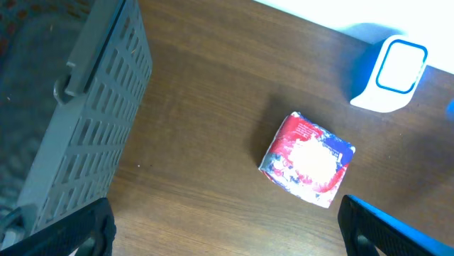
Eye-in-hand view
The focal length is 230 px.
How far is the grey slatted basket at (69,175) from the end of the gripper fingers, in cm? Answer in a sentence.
From the end effector fingertips to the grey slatted basket it is 18.5cm.
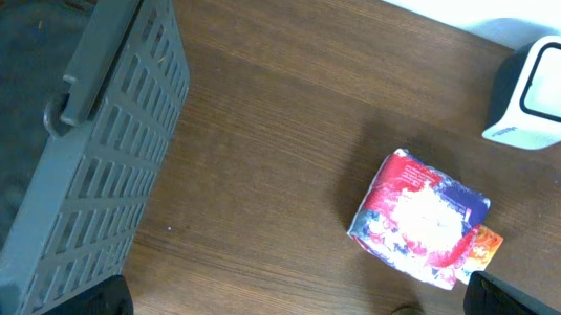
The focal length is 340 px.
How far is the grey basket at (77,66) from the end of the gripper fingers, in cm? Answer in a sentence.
From the end effector fingertips to the grey basket it is 15.9cm.
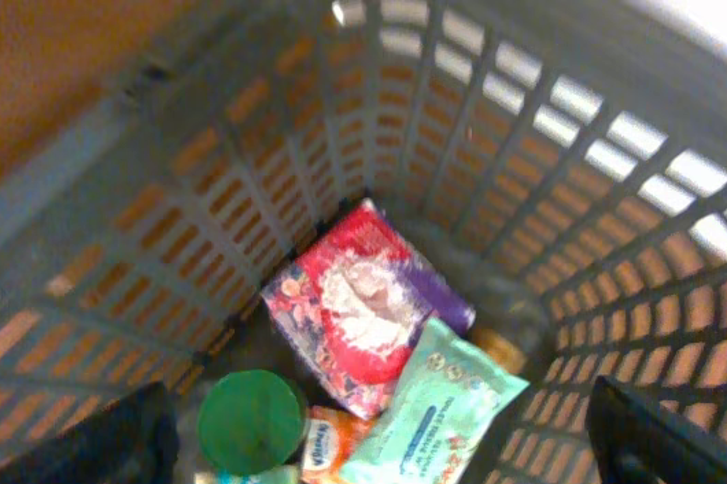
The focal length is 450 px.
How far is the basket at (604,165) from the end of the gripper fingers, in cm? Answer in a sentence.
From the end effector fingertips to the basket it is 22.4cm.
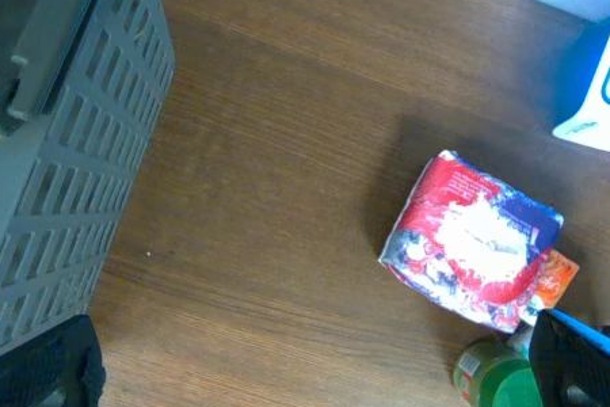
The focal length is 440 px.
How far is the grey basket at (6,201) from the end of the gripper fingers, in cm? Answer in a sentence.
From the end effector fingertips to the grey basket it is 13.8cm.
